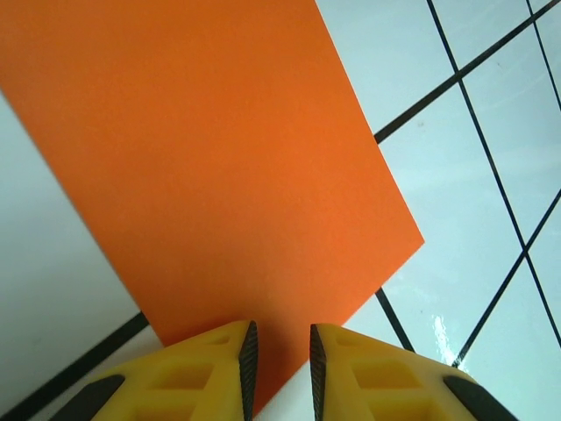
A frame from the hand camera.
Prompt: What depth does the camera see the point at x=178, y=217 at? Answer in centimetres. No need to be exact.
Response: about 9 cm

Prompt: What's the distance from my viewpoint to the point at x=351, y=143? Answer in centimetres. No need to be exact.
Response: about 12 cm

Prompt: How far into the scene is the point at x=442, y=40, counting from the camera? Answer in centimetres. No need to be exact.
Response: about 16 cm

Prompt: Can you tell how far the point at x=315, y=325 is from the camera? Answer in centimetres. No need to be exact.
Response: about 9 cm

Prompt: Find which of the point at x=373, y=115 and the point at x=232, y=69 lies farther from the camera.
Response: the point at x=373, y=115

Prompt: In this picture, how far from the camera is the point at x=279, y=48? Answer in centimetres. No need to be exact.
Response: about 11 cm

